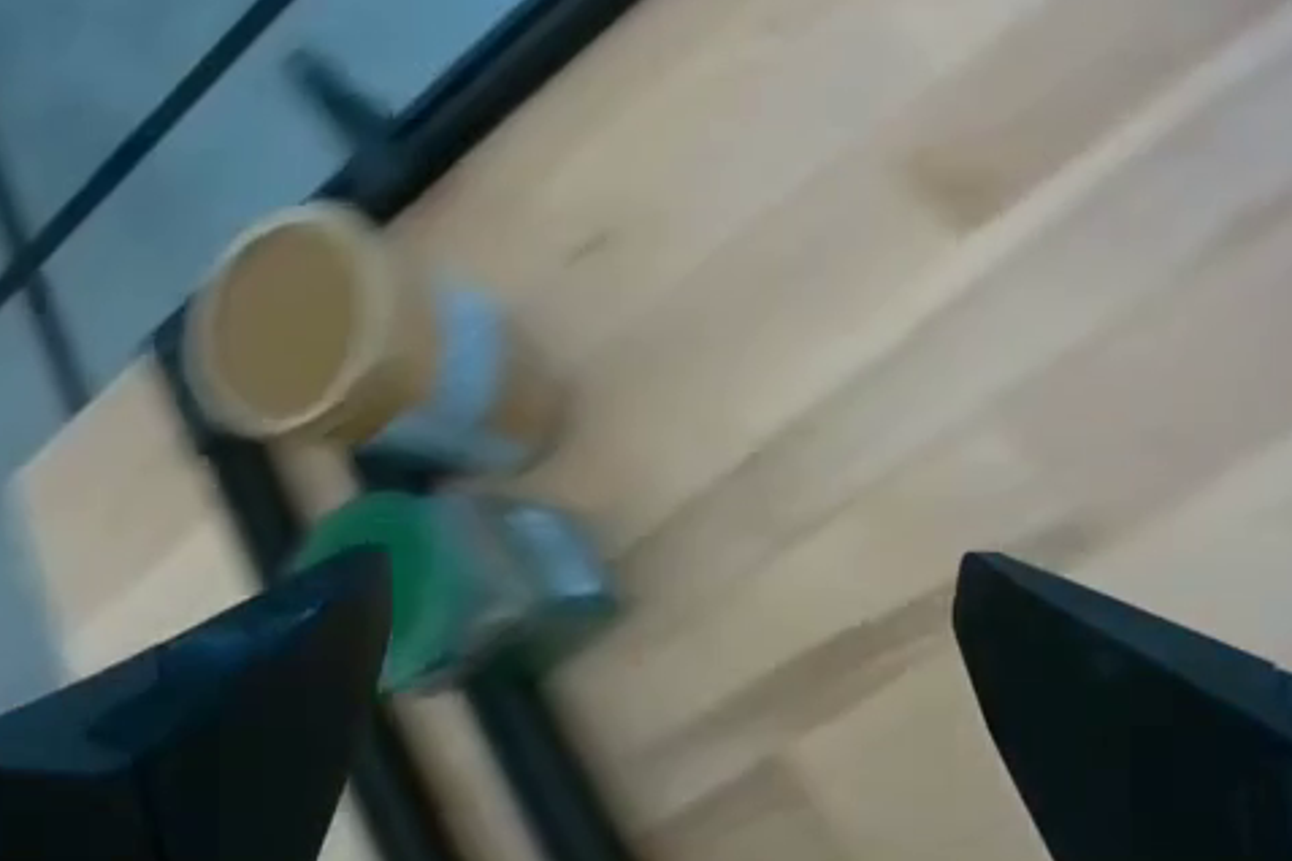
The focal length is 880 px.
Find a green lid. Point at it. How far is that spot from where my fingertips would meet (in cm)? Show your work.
Where the fingertips would meet: pixel (655, 597), depth: about 11.0 cm
Green lid: pixel (388, 523), depth: about 20.8 cm
Ahead = object depth - fingertip depth = 20.8 - 11.0 = 9.8 cm
Right of the fingertips: about -5.4 cm
Down from the fingertips: about 0.0 cm
Total distance = sqrt(ahead^2 + right^2 + down^2) = sqrt(9.8^2 + (-5.4)^2 + 0.0^2) = 11.2 cm
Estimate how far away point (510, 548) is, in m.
0.225
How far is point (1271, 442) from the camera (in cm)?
23.1
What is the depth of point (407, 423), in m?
0.235
